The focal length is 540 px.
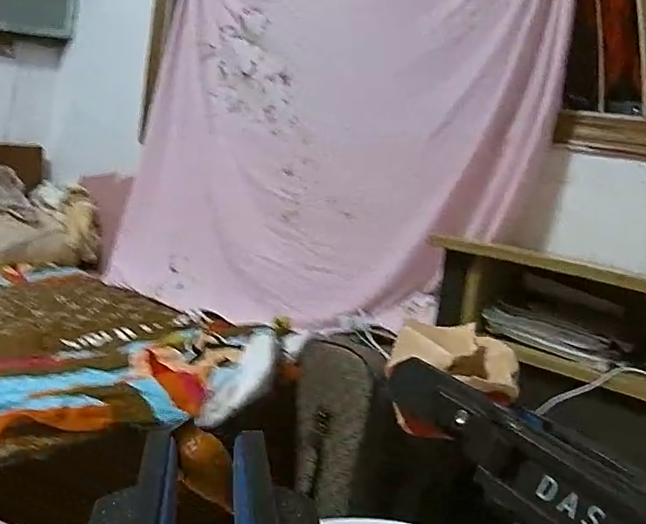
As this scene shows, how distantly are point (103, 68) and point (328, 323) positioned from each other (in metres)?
1.60

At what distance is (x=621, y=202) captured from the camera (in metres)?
0.94

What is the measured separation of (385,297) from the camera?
1.23 m

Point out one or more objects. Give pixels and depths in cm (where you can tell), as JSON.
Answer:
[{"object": "grey case", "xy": [338, 409], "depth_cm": 89.6}, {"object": "cardboard", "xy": [461, 356], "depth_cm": 19.7}, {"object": "wooden desk", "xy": [605, 286]}, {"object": "thin orange-brown wrapper", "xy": [209, 439]}]

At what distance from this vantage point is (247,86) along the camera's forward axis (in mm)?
1565

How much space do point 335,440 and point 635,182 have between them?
30.00 inches

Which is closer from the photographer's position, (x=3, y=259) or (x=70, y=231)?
(x=3, y=259)

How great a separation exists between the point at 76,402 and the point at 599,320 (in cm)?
78.0

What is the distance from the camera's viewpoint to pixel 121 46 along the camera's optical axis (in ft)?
6.71

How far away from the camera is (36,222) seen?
1.90 meters

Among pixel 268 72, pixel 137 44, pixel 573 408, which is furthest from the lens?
pixel 137 44

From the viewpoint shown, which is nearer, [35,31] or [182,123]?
[182,123]

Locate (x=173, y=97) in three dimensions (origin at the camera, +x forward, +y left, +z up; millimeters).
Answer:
(1760, 494, 581)

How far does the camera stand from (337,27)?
1.36 meters

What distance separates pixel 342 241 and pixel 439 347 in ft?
3.75

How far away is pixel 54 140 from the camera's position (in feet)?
7.89

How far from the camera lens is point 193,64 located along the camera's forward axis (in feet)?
5.61

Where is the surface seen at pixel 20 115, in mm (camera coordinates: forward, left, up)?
(2295, 1447, 770)
